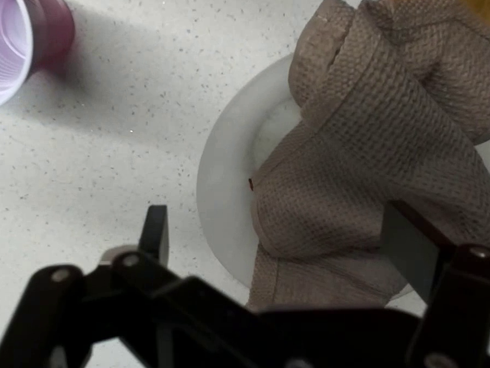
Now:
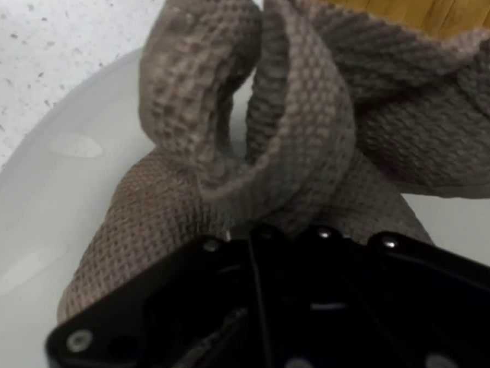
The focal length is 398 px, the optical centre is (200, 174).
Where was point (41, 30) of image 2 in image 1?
[195, 43]
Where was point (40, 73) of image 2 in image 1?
[197, 69]
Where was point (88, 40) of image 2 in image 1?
[222, 44]
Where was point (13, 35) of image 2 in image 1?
[180, 49]
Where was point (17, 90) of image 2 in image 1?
[185, 81]
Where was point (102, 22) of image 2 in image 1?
[230, 31]
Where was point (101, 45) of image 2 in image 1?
[230, 46]
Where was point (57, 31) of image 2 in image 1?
[204, 42]
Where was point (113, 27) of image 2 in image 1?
[237, 33]
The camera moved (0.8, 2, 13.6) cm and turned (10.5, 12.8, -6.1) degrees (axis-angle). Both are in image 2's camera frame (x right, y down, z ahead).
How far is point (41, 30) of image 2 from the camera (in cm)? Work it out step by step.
Match in image 1: (195, 43)
Lens distortion: small
Without the rotation = (195, 43) rotated by (-10.5, -12.8, 6.1) degrees = (116, 114)
Disparity in y = 114 − 30 = 84 px
Pixels from centre = 114 − 174 = -60 px
Depth = (focal length × move down − pixels from centre × move ahead) / disparity = (398 × 2 − (-60) × 13.6) / 84 = (796 − (-816)) / 84 = 1612 / 84 = 19.2 cm
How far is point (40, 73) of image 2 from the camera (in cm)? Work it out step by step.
Match in image 1: (197, 69)
Lens distortion: small
Without the rotation = (197, 69) rotated by (-10.5, -12.8, 6.1) degrees = (115, 138)
Disparity in x = 115 − 40 = 75 px
Pixels from centre = 115 − 200 = -85 px
Depth = (focal length × move right − pixels from centre × move ahead) / disparity = (398 × 0.8 − (-85) × 13.6) / 75 = (318.4 − (-1156)) / 75 = 1474.4 / 75 = 19.7 cm
